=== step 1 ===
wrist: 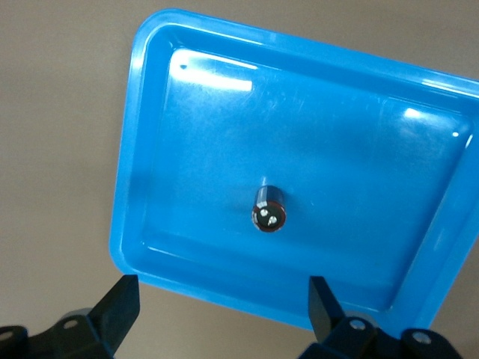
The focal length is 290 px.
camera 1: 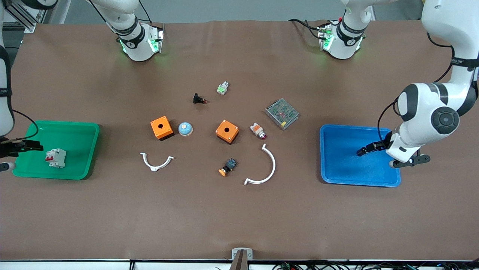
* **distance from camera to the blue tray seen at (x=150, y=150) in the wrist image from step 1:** 29.1 cm
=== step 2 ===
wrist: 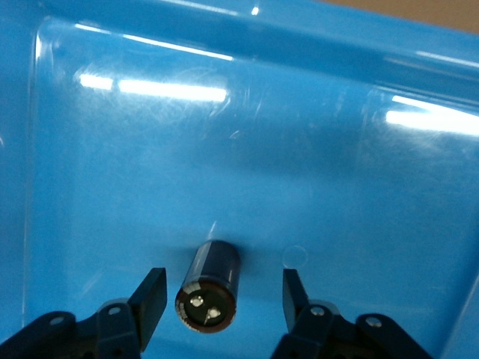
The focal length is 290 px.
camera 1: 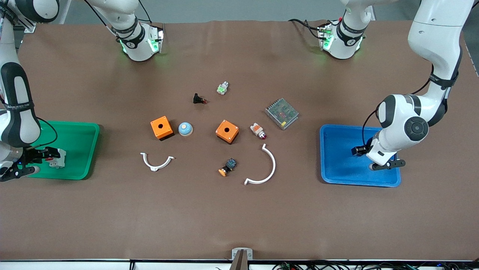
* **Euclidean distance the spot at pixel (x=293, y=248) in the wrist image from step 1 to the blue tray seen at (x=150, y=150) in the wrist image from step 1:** 18.1 cm
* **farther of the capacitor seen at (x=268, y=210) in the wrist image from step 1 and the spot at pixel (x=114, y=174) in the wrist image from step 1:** the spot at pixel (x=114, y=174) in the wrist image from step 1
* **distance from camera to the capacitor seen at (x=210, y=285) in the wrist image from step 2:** 14.0 cm
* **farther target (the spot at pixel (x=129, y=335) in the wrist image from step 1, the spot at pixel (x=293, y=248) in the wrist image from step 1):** the spot at pixel (x=129, y=335) in the wrist image from step 1
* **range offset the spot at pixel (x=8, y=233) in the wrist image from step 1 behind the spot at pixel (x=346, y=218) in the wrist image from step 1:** 5.1 cm
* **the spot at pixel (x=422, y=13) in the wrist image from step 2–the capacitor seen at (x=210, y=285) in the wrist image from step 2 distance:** 17.8 cm
